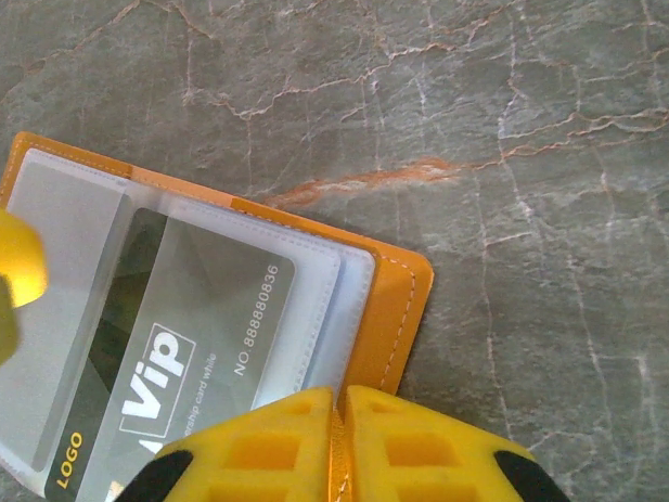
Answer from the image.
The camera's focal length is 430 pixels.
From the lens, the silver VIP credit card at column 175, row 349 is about 10.8 cm away.
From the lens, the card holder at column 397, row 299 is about 9.4 cm away.
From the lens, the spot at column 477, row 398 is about 8.8 cm away.
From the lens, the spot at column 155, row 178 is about 13.3 cm away.
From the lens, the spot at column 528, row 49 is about 9.3 cm away.
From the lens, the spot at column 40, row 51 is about 17.5 cm away.
